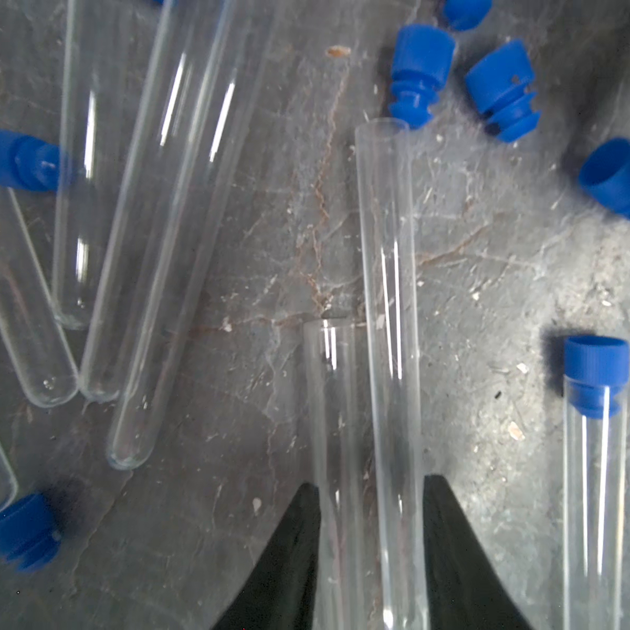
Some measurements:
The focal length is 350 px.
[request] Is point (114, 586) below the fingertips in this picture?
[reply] Yes
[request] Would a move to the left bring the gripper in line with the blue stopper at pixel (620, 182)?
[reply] No
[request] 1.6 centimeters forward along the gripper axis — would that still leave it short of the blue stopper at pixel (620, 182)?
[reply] Yes
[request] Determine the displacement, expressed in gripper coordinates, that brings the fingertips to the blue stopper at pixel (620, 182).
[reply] 6.5 centimeters right, then 7.4 centimeters up, then 3.3 centimeters forward
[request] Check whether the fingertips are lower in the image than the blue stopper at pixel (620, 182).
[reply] Yes
